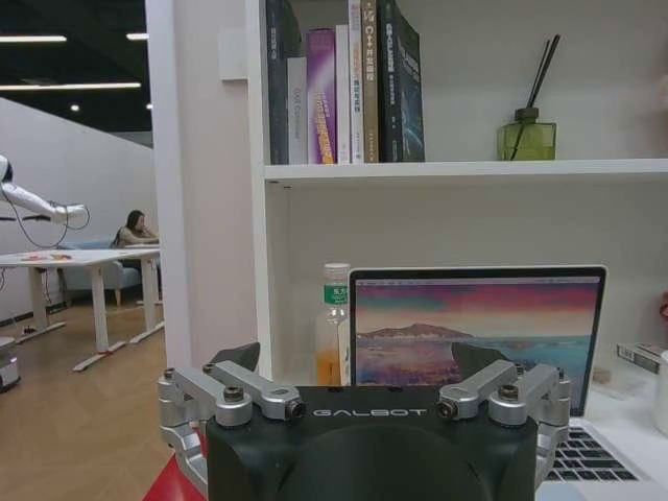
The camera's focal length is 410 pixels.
The distance from the camera to the bottle seen at <333, 325> is 59.3 cm.
Of the pair the spot at <339, 160> and the spot at <428, 94>, the one farther out is the spot at <428, 94>.
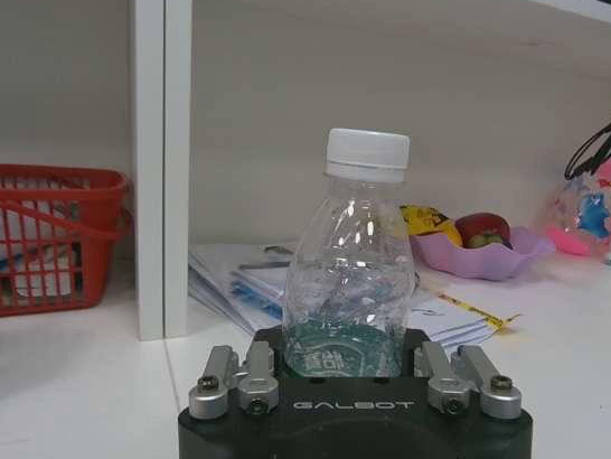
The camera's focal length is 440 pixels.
The distance from the camera to the spot at <594, 395> is 33.1 cm.
Of the pair the spot at <580, 429> and the spot at <235, 273>, the one farther out is the spot at <235, 273>.
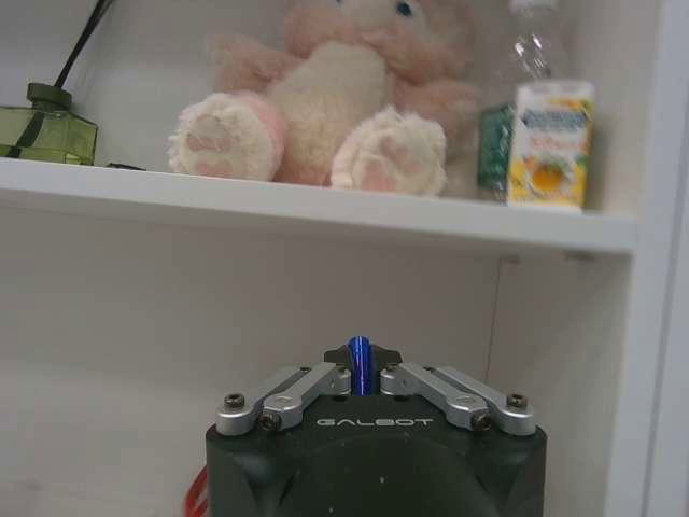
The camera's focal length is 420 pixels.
The distance from the camera to the spot at <169, 311> is 47.2 cm.
